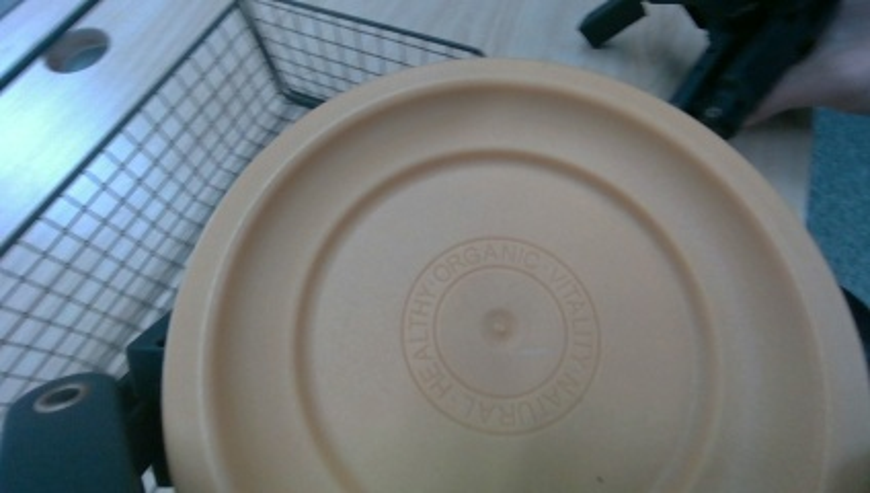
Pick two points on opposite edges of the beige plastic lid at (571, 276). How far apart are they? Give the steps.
True size ≈ 10.1 cm
Edges: (187, 276), (829, 276)
Size in the image = 829 − 187 = 642 px
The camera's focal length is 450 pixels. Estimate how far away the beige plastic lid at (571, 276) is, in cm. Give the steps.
Depth = focal length × true size / size in the image = 450 × 10.1 / 642 = 7.1 cm
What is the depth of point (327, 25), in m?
0.341
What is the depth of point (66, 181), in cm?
19.6
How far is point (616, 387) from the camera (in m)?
0.074
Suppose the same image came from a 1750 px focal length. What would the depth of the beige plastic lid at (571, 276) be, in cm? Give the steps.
Depth = focal length × true size / size in the image = 1750 × 10.1 / 642 = 27.5 cm
